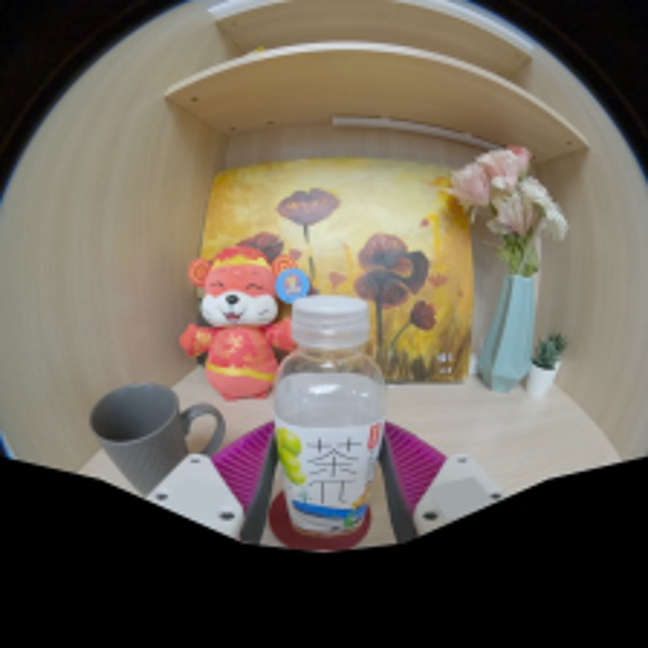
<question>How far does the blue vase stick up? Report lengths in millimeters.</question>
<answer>I'd say 189 millimeters.</answer>
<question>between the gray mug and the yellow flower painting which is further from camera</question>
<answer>The yellow flower painting is the farther one.</answer>
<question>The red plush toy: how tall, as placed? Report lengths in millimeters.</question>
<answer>Its top is 213 millimeters up.</answer>
